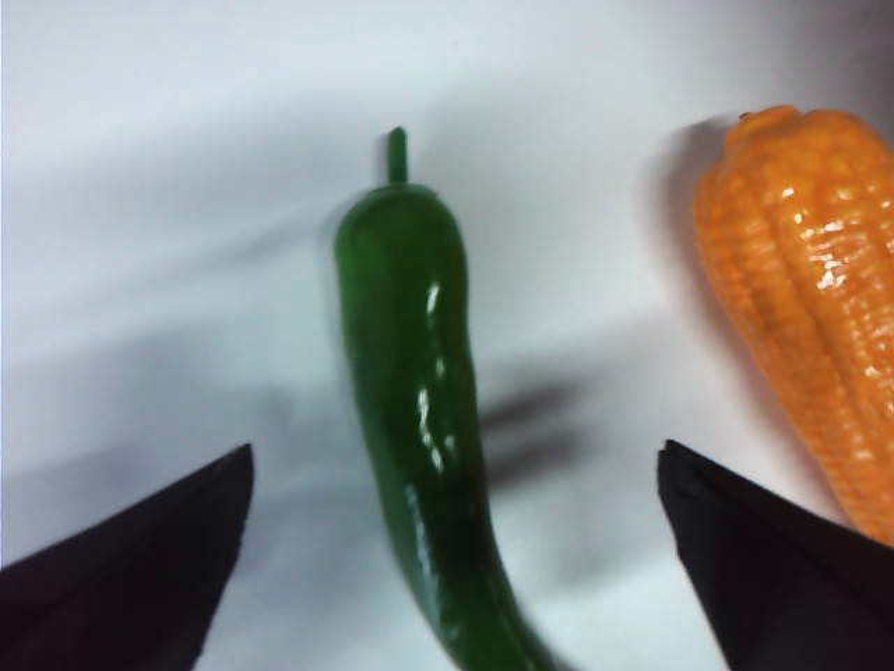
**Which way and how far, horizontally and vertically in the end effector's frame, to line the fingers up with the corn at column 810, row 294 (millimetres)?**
80 millimetres right; 30 millimetres up

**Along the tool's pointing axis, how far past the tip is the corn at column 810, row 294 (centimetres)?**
2.4 centimetres

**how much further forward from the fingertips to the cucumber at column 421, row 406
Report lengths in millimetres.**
14 millimetres

